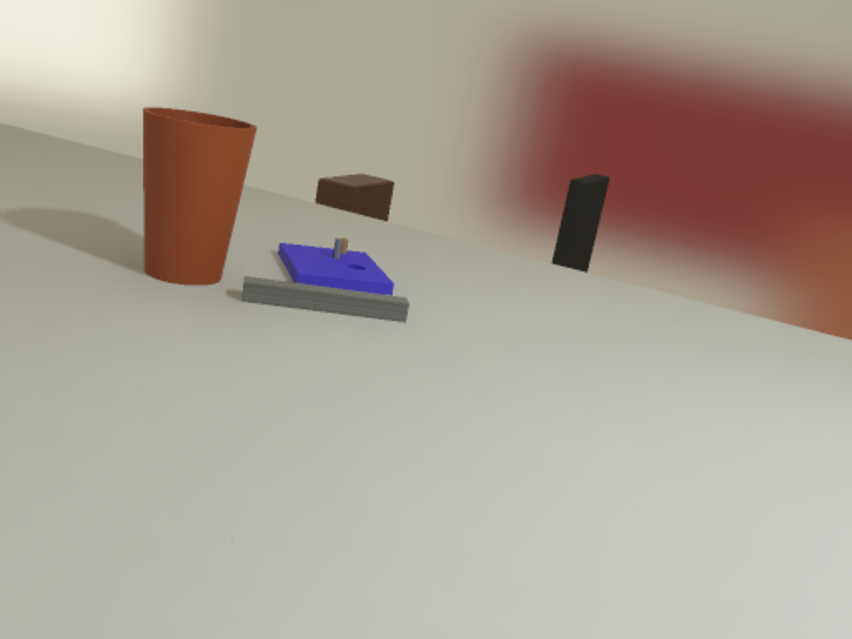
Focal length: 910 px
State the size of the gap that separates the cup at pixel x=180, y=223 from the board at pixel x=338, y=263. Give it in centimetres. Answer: 5
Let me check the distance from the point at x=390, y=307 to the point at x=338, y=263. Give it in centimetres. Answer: 10
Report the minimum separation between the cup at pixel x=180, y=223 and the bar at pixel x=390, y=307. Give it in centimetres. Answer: 2
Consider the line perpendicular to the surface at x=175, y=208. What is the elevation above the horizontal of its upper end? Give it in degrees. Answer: 6
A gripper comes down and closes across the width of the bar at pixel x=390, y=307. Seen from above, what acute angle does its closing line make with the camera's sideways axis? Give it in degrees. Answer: 78
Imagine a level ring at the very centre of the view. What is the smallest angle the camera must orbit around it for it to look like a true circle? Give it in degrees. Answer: 74
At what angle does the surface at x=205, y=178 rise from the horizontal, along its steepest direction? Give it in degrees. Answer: 84
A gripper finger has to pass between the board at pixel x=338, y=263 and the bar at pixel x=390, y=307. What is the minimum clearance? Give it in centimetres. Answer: 4
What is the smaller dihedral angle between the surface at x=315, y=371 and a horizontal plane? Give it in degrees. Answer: 0
